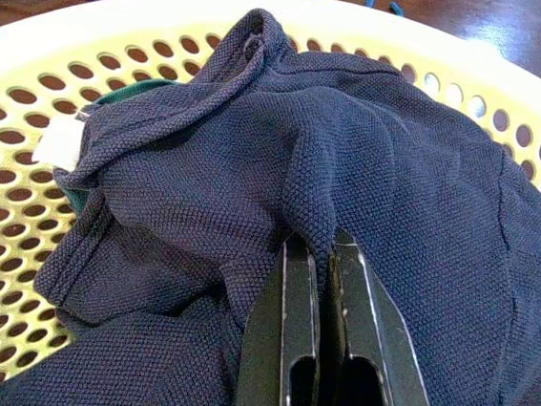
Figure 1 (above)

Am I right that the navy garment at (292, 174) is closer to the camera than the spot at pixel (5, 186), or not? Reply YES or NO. YES
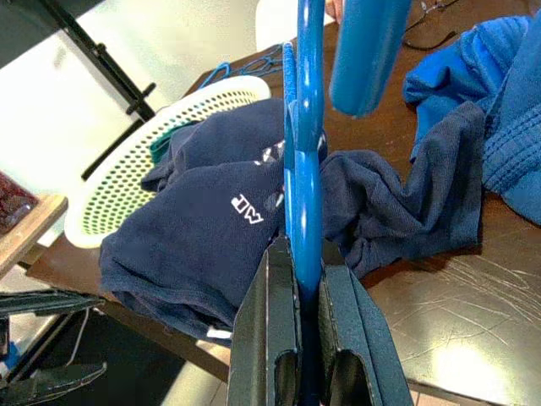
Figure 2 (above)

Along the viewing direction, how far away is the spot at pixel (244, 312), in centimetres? 7.6 centimetres
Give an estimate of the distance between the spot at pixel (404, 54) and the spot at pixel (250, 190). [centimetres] 34.0 centimetres
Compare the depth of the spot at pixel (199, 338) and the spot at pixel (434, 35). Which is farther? the spot at pixel (434, 35)
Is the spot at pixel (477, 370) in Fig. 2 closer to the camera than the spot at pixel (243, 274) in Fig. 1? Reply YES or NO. NO
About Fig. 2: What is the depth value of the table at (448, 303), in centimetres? 19.6 centimetres
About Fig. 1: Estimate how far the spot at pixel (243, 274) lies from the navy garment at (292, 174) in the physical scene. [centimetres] 2.7 centimetres
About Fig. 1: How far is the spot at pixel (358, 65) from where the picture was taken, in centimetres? 15.6 centimetres
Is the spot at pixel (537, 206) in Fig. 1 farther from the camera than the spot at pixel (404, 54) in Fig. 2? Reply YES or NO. NO
